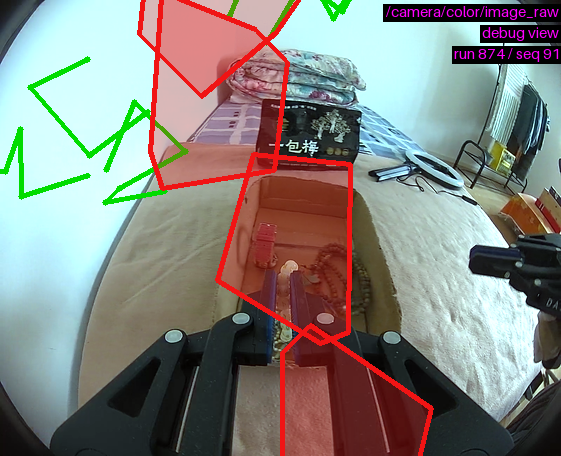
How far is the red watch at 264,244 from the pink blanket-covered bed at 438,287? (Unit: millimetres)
approximately 285 mm
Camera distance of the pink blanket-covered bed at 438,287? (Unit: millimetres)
approximately 269 mm
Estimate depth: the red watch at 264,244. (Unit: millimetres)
approximately 241 mm
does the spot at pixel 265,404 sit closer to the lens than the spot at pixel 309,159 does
yes
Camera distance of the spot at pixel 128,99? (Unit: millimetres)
approximately 267 mm
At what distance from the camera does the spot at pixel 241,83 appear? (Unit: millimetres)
approximately 887 mm
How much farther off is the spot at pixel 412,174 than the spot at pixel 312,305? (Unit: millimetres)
approximately 462 mm
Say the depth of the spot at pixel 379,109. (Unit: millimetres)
approximately 1464 mm
